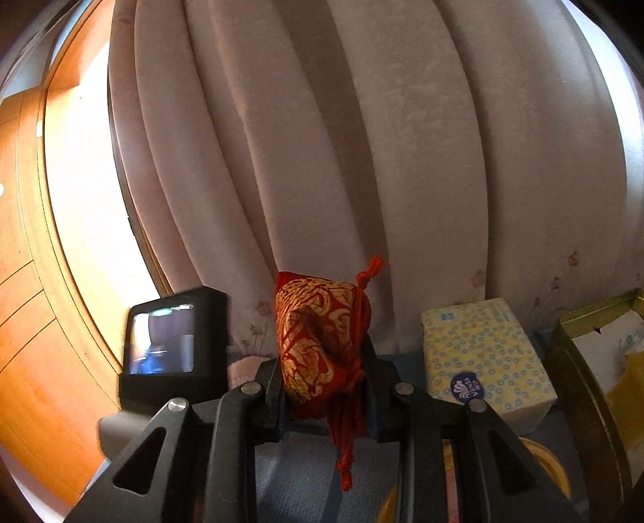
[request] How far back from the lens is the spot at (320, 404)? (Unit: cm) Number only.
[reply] 7.9
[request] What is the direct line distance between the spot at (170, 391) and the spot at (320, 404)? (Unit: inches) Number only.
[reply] 3.1
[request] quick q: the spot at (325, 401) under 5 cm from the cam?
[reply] no
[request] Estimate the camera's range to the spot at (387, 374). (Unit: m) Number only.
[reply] 0.086
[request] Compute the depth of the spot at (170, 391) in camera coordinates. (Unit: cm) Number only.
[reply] 9.7
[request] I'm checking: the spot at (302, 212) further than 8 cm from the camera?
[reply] yes
